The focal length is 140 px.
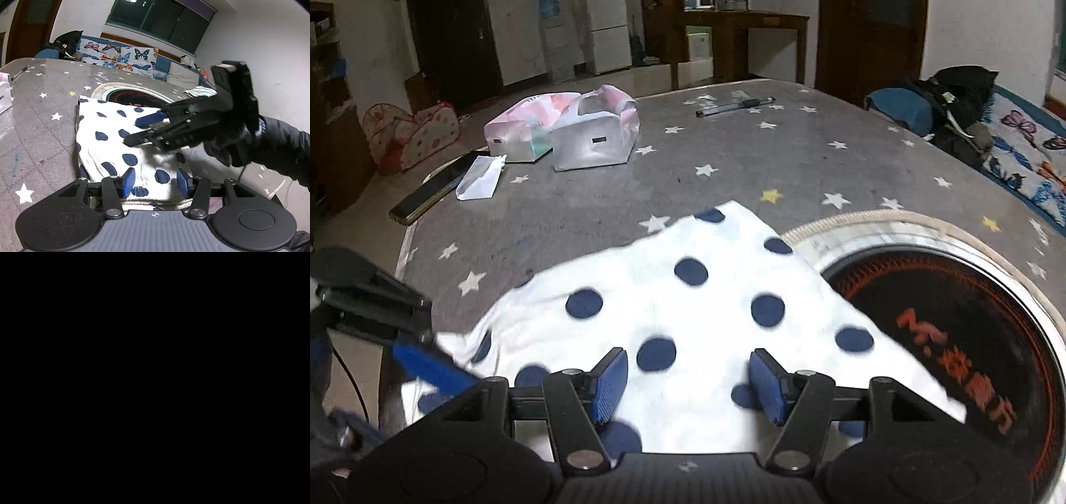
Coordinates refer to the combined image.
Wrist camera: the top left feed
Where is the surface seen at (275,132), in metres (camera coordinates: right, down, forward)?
(0.218, -0.007, 0.196)

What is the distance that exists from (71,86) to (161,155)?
318mm

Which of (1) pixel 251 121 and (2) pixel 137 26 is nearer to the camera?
(1) pixel 251 121

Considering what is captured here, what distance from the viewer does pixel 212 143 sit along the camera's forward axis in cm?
20.6

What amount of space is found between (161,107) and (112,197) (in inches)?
15.78

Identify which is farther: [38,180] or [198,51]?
[198,51]

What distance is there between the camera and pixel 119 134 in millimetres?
212

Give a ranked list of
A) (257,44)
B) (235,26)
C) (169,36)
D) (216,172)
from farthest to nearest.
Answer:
(169,36), (235,26), (257,44), (216,172)

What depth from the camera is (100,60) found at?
1571mm

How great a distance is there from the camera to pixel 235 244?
3.5 cm

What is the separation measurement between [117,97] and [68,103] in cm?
14.9

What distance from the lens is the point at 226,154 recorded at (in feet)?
0.697

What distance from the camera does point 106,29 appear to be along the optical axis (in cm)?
192.5

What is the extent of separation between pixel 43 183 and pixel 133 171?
121mm

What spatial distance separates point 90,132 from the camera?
182mm

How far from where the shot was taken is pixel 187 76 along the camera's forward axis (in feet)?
7.328

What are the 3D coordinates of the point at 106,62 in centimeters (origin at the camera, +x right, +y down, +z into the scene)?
(-64.7, -94.0, 161.1)

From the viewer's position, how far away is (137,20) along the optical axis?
83.96 inches

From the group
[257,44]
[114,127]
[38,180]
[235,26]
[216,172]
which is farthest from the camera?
[235,26]

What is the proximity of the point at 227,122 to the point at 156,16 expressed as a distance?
312.6 centimetres

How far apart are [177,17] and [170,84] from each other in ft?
9.000

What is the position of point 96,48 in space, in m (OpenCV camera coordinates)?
(-0.781, -1.145, 1.523)

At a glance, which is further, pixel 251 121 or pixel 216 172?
pixel 216 172
